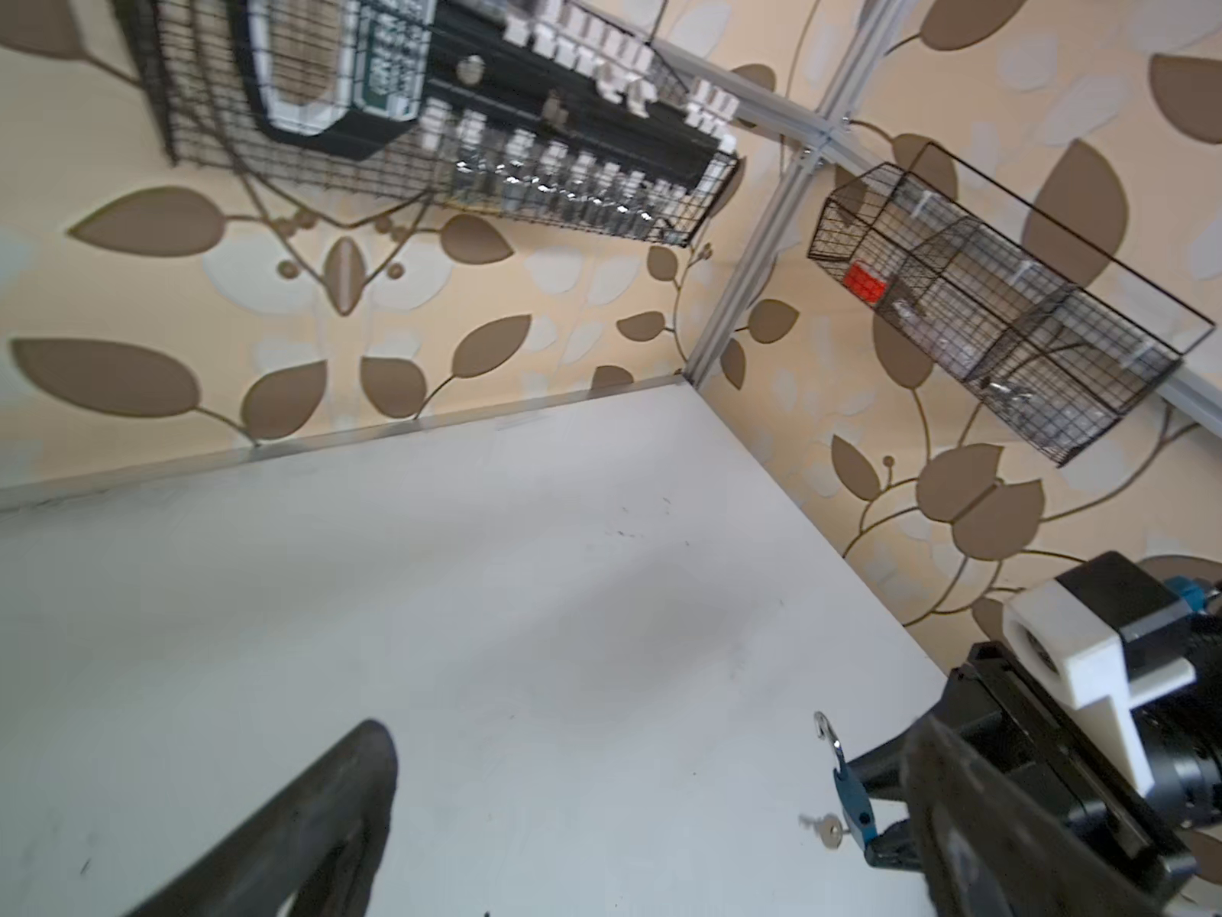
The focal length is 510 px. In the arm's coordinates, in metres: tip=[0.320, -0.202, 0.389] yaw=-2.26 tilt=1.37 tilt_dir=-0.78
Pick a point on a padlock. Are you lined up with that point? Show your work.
Padlock: pixel (854, 801)
Where the gripper would land if lowered vertically: below the picture
Error right in the picture ≈ 0.137 m
Error up in the picture ≈ 0.040 m
Picture right, in the arm's axes = (cos(yaw), sin(yaw)) = (cos(-2.26), sin(-2.26)) = (-0.636, -0.772)
Picture up, in the arm's axes = (-sin(yaw), cos(yaw)) = (0.772, -0.636)
Move = error right × picture right + error up × picture up = 0.137 × (-0.636, -0.772) + 0.040 × (0.772, -0.636) = (-0.056, -0.131) m
Goal = tip + move = (0.320, -0.202) + (-0.056, -0.131) = (0.264, -0.333) m
Distance to move = √((-0.056)² + (-0.131)²) = 0.142 m
Lined up (within 0.02 m)? 0.142 ≥ 0.02, so no
